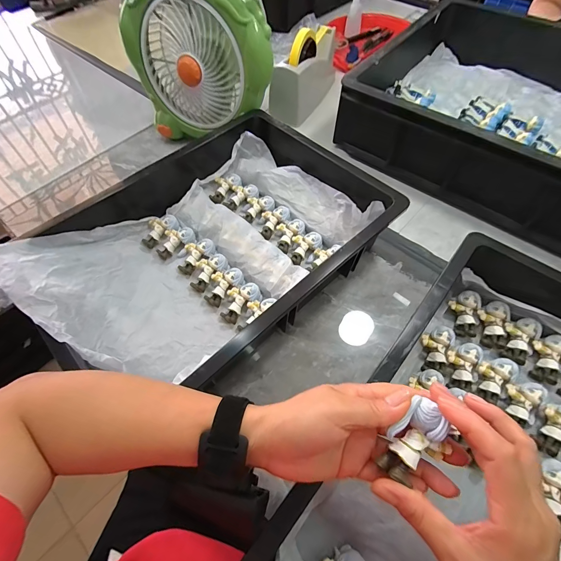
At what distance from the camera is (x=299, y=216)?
48.6cm

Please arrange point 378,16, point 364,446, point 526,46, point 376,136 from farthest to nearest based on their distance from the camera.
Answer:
point 378,16 > point 526,46 > point 376,136 > point 364,446

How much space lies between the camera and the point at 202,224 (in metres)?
0.480

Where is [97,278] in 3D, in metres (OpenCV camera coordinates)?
(-0.251, 0.000, 0.401)

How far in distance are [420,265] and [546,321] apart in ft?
0.532

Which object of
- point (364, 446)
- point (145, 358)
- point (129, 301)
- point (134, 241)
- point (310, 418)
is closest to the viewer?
point (310, 418)

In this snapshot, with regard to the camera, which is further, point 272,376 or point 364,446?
point 272,376

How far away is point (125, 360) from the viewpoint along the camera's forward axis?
36.1cm

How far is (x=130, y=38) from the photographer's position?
1.647ft

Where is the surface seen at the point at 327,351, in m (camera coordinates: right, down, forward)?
(0.060, 0.096, 0.402)

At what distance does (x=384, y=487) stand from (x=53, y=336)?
0.342 metres

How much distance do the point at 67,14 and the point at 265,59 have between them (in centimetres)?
104.6

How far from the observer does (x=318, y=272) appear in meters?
0.355

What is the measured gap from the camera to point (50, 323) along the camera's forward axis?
1.056 feet

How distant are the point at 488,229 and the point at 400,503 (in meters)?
0.473

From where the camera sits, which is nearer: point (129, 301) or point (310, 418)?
point (310, 418)

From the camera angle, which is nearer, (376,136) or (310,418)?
(310,418)

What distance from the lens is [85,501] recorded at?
950 mm

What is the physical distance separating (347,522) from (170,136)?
2.329 feet

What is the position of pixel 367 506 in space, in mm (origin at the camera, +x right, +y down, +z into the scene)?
(88, 236, 307)

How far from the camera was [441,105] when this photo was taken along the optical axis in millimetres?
632

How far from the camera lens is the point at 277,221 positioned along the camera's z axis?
488mm

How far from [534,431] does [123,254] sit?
0.576 meters
